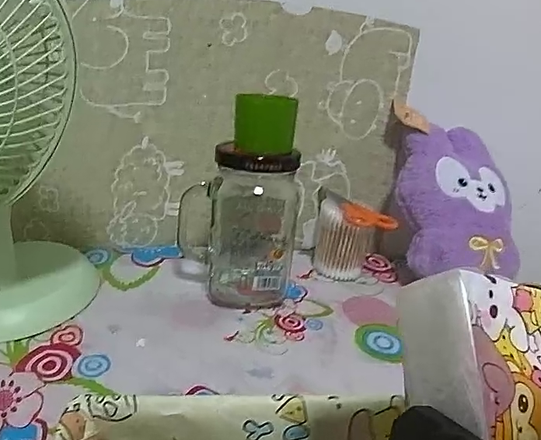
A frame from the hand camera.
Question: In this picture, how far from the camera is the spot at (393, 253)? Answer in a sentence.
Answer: Relative to the camera, the spot at (393, 253) sits at a depth of 54.6 cm.

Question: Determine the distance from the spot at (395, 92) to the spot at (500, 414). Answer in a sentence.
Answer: The spot at (500, 414) lies at a distance from the spot at (395, 92) of about 49.4 cm.

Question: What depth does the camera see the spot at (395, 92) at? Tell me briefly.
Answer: The depth of the spot at (395, 92) is 52.8 cm.

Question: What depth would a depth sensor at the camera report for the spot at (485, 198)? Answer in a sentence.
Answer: From the lens, the spot at (485, 198) is about 47.2 cm away.

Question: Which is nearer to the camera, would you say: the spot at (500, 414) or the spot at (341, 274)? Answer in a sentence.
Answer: Comparing the spot at (500, 414) with the spot at (341, 274), the nearer to the camera is the spot at (500, 414).

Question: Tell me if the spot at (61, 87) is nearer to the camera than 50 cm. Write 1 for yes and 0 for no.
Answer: 1

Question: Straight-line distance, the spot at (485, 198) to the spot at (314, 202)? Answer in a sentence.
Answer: The 3D distance between the spot at (485, 198) and the spot at (314, 202) comes to 19.3 cm.

